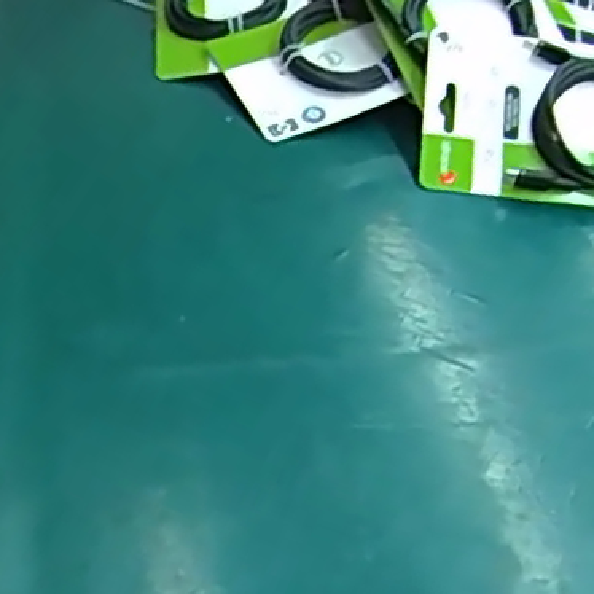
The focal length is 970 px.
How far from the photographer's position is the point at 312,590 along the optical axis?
33.4 centimetres

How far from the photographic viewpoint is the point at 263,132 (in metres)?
0.563

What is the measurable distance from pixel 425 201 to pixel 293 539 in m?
0.238

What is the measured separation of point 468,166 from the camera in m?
0.537

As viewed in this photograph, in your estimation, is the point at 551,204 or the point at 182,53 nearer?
the point at 551,204

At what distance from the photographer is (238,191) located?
0.520 metres

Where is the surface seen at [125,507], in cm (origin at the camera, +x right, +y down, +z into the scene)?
(-6.2, 7.6, 35.0)

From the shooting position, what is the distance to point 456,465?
0.383 metres

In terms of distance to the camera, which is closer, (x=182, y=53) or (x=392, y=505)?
(x=392, y=505)

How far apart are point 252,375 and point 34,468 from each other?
96 mm

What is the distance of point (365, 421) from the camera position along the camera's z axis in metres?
0.397

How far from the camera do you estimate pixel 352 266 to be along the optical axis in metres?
0.476

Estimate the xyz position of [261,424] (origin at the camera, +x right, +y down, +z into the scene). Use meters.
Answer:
(-0.014, 0.051, 0.386)

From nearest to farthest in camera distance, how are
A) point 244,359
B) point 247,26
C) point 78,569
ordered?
1. point 78,569
2. point 244,359
3. point 247,26

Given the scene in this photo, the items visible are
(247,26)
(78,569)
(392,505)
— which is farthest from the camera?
(247,26)

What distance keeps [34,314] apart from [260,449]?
0.127 metres

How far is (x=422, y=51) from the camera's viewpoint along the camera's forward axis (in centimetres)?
56.7

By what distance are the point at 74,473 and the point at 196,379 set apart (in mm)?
66

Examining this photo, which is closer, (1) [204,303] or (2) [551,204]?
(1) [204,303]

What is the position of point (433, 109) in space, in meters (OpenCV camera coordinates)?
(0.077, -0.106, 0.552)

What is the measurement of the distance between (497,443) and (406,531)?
2.38 inches

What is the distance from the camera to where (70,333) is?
1.395ft

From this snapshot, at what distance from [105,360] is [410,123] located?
0.839 feet
